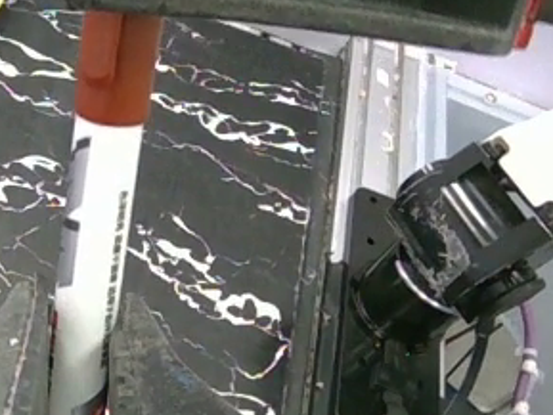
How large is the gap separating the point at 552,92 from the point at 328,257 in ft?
1.023

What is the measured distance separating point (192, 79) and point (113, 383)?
56.8 cm

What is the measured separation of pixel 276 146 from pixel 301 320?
0.493 ft

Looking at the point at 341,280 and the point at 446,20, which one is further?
the point at 341,280

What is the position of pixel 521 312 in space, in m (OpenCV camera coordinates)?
(0.168, 0.075, 0.637)

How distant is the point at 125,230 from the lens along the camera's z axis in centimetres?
12.1

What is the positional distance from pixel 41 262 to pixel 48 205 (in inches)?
1.78

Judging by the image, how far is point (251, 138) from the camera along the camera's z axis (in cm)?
64.0

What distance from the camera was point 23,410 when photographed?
8.6cm

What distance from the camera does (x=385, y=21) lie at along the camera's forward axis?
0.126 metres

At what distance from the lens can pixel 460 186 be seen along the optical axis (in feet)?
1.586

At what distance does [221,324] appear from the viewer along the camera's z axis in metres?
0.531

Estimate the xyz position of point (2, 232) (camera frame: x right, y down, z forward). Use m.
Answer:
(-0.171, 0.016, 0.500)

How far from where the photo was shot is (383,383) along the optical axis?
546mm

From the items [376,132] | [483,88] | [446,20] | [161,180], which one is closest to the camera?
[446,20]

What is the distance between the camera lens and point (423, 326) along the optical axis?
547 mm

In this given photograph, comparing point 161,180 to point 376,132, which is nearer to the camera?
point 161,180

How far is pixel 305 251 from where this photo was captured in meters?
0.597

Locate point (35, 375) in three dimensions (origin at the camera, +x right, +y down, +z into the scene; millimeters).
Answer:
(-29, 21, 98)

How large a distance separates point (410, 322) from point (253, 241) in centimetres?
11.5

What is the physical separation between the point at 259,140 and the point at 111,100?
1.750 ft

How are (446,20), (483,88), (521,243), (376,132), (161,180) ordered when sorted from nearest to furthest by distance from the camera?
(446,20) → (521,243) → (161,180) → (376,132) → (483,88)
